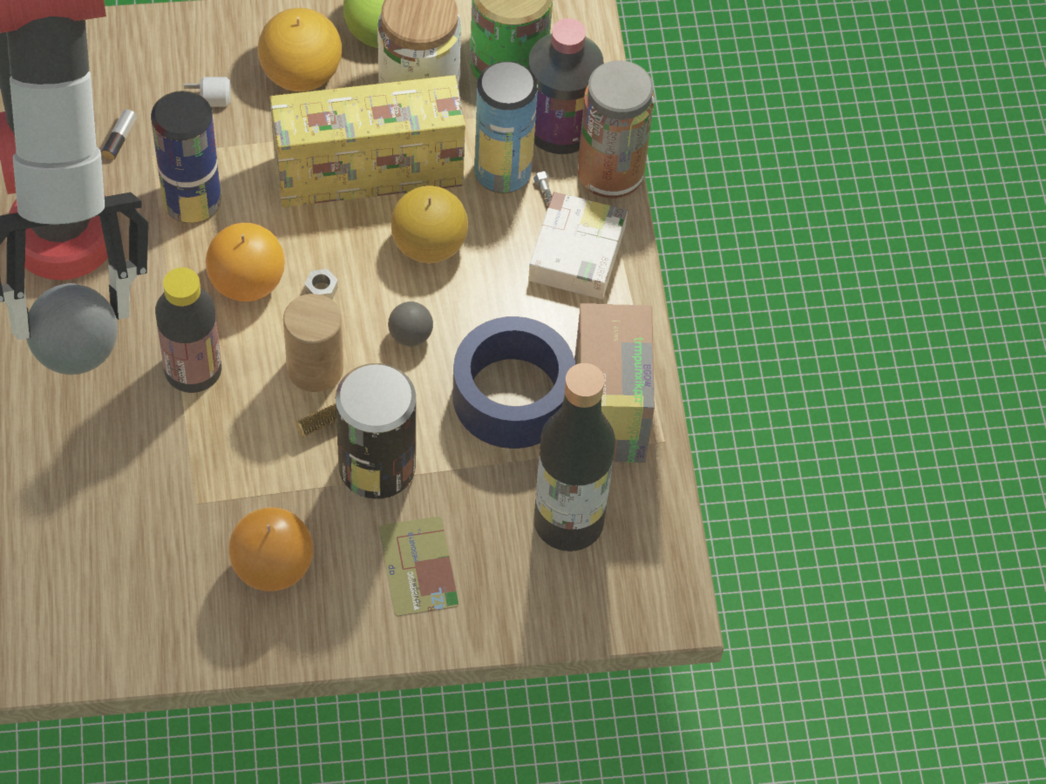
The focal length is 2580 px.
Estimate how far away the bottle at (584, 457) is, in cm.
205.7
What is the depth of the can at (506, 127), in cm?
231.3
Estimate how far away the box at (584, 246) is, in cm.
229.3
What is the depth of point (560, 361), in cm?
221.3
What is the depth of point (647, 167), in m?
3.258
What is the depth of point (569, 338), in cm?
228.2
